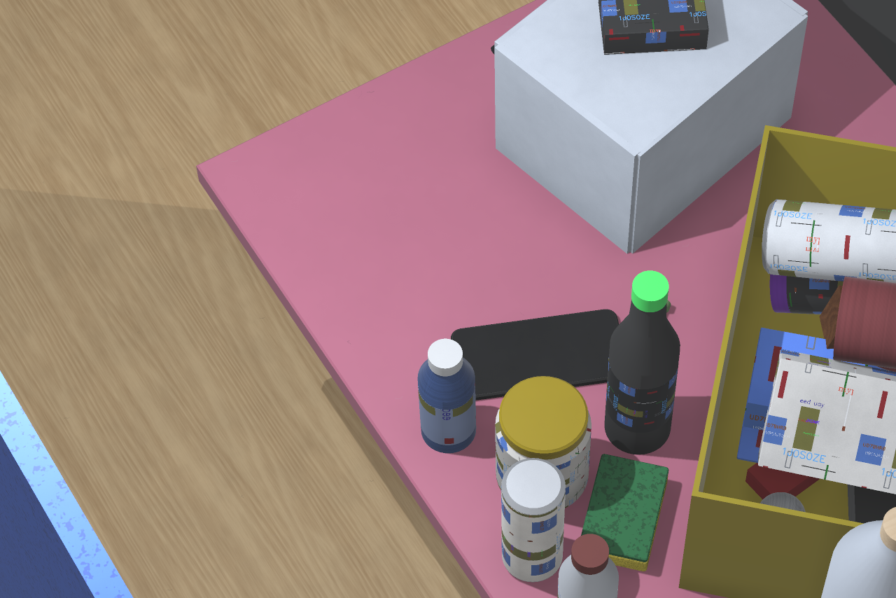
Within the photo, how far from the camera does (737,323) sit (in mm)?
2138

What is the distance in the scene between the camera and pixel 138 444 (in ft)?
9.714

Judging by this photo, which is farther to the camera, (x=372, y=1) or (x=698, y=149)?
(x=372, y=1)

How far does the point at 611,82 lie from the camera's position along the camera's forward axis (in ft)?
6.897

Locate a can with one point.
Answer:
(533, 519)

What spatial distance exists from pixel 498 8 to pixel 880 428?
1.553 metres

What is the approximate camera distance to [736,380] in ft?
6.908

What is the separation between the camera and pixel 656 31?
209.5 centimetres

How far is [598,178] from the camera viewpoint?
2.134 metres

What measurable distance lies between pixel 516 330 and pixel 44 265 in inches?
45.46

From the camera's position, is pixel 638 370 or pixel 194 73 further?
pixel 194 73

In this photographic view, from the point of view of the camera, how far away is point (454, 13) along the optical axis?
333.4cm

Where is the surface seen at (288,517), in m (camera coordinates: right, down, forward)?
(-0.200, 0.274, 2.899)

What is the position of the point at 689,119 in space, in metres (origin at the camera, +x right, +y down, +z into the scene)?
(0.218, -0.162, 2.085)

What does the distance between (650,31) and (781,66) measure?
15.0 cm

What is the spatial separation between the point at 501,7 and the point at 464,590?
928mm

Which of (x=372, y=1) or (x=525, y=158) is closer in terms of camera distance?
(x=525, y=158)

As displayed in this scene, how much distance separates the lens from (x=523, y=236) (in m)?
2.201

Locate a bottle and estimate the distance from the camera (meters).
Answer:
[446,398], 1.996 meters
